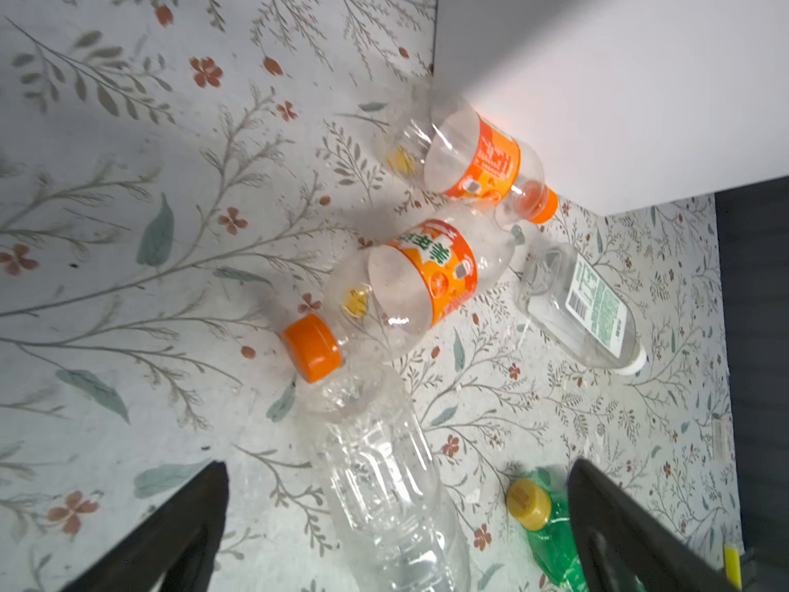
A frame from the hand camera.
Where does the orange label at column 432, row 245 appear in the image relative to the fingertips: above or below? above
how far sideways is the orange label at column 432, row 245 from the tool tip 2.3 centimeters to the right
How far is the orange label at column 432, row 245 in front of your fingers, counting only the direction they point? 12.3 centimeters
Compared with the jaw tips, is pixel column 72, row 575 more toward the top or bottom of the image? bottom
